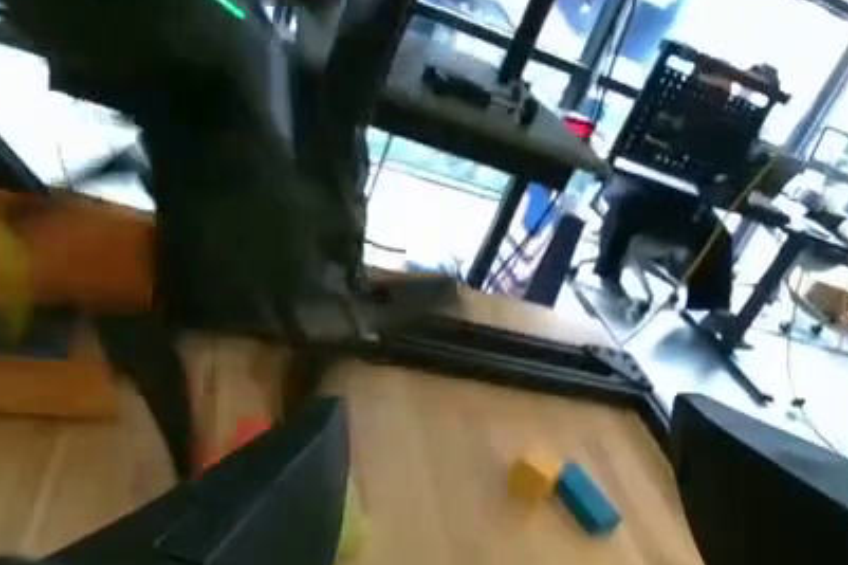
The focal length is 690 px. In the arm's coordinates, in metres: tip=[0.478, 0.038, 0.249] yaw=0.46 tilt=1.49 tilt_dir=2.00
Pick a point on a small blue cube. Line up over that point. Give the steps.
Small blue cube: pixel (582, 496)
Going straight down, the gripper lands: below the picture
Error right in the picture ≈ 0.183 m
Error up in the picture ≈ 0.317 m
Picture right, in the arm's axes = (cos(yaw), sin(yaw)) = (cos(0.46), sin(0.46)) = (0.896, 0.444)
Picture up, in the arm's axes = (-sin(yaw), cos(yaw)) = (-0.444, 0.896)
Move = error right * picture right + error up * picture up = 0.183 * (0.896, 0.444) + 0.317 * (-0.444, 0.896) = (0.023, 0.365) m
Goal = tip + move = (0.478, 0.038) + (0.023, 0.365) = (0.501, 0.403) m
Length of the move = sqrt(0.023^2 + 0.365^2) = 0.366 m
Lined up already (within 0.02 m)? 0.366 >= 0.02, so no
